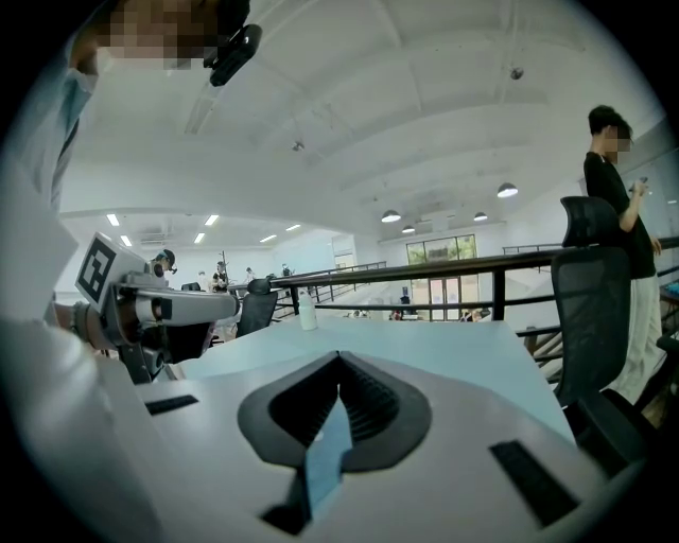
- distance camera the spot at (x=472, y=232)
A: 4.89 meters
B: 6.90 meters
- A: 4.89 meters
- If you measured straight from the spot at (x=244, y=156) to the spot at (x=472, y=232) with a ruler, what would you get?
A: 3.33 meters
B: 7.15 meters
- B: 7.15 meters
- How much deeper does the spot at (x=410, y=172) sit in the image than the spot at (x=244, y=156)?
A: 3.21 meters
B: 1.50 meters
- B: 1.50 meters
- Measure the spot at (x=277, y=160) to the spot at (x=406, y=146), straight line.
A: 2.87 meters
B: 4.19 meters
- A: 2.87 meters
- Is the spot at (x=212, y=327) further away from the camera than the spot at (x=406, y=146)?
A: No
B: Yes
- A: No
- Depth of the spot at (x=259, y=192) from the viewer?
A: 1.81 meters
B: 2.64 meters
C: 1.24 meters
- B: 2.64 meters
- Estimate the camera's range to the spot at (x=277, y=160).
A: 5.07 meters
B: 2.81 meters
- B: 2.81 meters
